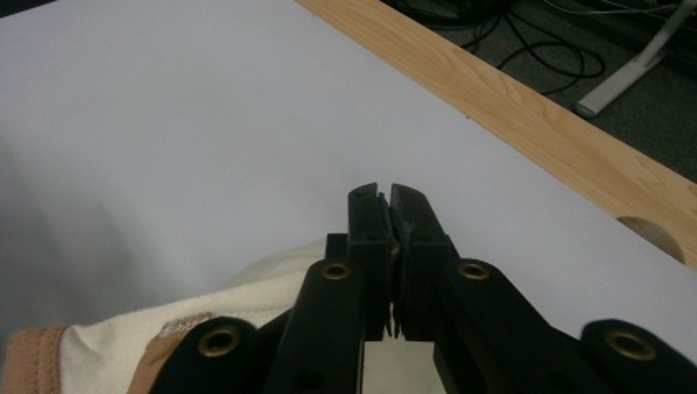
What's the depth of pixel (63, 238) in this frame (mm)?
approximately 223 mm
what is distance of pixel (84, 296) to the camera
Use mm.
approximately 203 mm
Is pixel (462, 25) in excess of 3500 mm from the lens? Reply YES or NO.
NO
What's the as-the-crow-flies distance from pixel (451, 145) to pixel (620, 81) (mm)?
approximately 1320 mm
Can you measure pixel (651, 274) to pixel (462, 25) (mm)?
approximately 1459 mm
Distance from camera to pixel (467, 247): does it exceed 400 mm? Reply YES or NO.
NO
